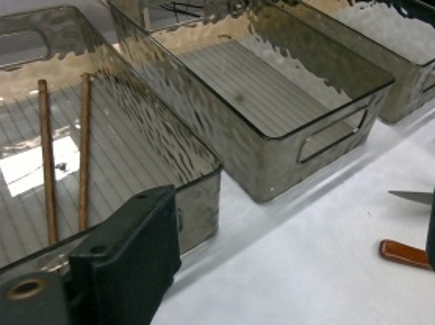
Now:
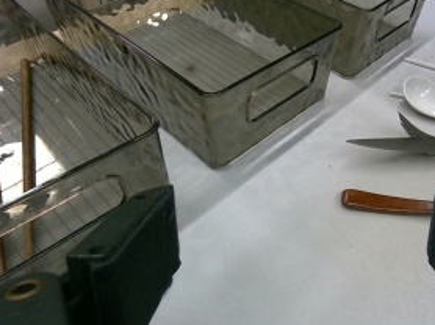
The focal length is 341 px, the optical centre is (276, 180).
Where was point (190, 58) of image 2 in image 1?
[239, 87]
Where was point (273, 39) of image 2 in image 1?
[322, 80]
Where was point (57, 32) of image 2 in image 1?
[119, 50]
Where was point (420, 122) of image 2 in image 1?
out of view
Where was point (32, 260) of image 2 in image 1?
hidden
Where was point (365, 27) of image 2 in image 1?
[414, 79]
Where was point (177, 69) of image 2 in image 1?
[227, 97]
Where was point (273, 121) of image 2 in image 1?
[318, 162]
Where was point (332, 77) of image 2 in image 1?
[376, 123]
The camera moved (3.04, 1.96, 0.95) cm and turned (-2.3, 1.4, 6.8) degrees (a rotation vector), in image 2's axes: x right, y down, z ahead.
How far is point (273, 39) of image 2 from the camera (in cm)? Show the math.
In image 1: (322, 80)
Lens distortion: small
With the camera's turn undone = (322, 80) rotated by (2.3, -1.4, -6.8) degrees = (301, 61)
Disparity in x = 301 - 273 = 28 px
Pixels from centre = 301 - 276 = 25 px
Depth = (focal length × move right - pixels from centre × move ahead) / disparity = (341 × 3.04 - 25 × 0.95) / 28 = (1036.64 - 23.75) / 28 = 1012.89 / 28 = 36.2 cm
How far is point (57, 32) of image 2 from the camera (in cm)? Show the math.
In image 1: (119, 50)
Lens distortion: small
With the camera's turn undone = (119, 50) rotated by (2.3, -1.4, -6.8) degrees = (91, 53)
Disparity in x = 91 - 57 = 34 px
Pixels from centre = 91 - 276 = -185 px
Depth = (focal length × move right - pixels from centre × move ahead) / disparity = (341 × 3.04 - (-185) × 0.95) / 34 = (1036.64 - (-175.75)) / 34 = 1212.39 / 34 = 35.7 cm
